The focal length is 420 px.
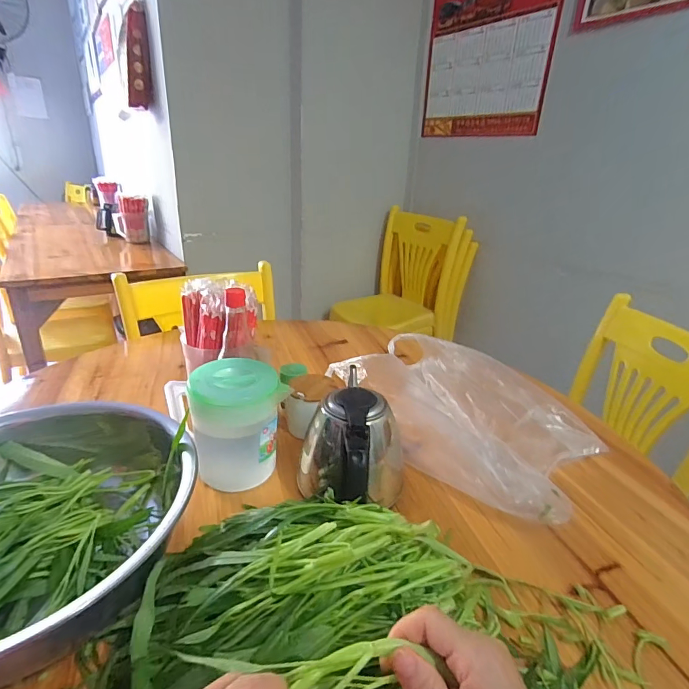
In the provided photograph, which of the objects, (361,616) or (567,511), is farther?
(567,511)

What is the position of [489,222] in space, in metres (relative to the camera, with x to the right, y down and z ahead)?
(0.616, -0.518, 1.785)

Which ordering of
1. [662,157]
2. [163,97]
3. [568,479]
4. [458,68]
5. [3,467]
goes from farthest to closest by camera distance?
[458,68] → [163,97] → [662,157] → [568,479] → [3,467]

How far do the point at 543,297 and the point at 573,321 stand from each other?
0.511ft

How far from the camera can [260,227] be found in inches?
67.05

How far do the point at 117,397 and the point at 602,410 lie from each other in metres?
1.19

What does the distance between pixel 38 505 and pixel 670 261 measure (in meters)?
1.51

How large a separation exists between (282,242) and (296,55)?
0.66m

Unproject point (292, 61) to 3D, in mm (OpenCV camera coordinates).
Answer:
(-180, -970, 1435)

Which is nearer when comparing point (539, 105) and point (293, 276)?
point (539, 105)

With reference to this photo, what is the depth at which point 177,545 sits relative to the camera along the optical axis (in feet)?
1.55

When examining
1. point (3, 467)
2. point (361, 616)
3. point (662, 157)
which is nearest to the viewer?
point (361, 616)

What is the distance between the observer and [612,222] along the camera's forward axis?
4.375ft

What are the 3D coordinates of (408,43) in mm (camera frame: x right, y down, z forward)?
(245, -1157, 1608)

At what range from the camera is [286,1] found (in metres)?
1.33

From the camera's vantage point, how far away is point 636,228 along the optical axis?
1275 mm

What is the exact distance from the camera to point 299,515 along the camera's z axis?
40.1 cm

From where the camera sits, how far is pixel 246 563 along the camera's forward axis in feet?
1.19

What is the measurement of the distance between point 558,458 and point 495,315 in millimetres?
1354

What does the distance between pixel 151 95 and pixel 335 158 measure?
681 mm

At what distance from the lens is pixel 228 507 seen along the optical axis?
52.3 cm

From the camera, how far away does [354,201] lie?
1.82 metres

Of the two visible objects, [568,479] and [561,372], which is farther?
[561,372]
